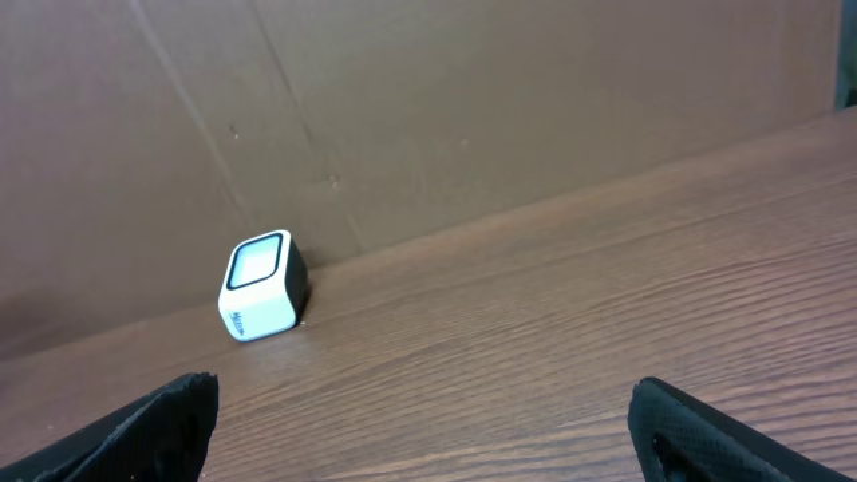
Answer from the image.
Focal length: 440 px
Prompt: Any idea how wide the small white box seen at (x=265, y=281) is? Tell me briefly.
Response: It measures about 11.1 centimetres.

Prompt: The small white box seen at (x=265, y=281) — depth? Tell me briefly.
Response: Approximately 51.7 centimetres.

